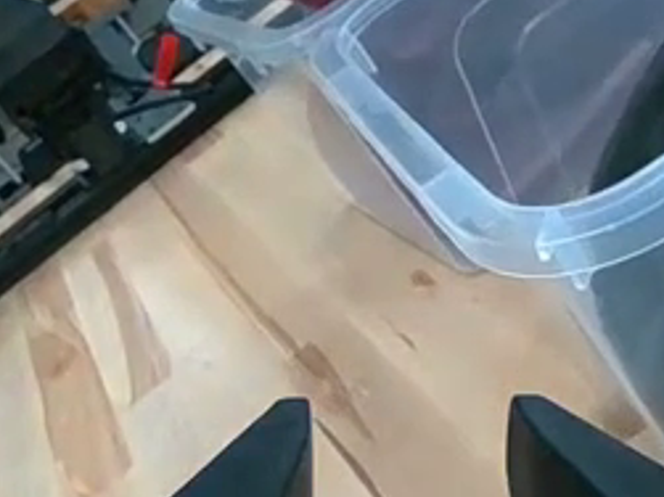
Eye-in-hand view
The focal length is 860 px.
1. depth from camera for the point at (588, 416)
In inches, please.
12.5 inches
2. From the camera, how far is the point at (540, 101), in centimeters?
35.2 centimeters
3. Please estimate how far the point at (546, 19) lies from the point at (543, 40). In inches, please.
0.3 inches
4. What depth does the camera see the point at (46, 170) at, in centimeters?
80.9 centimeters
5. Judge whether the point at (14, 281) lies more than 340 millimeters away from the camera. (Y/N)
Y
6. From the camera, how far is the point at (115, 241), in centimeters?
68.1 centimeters
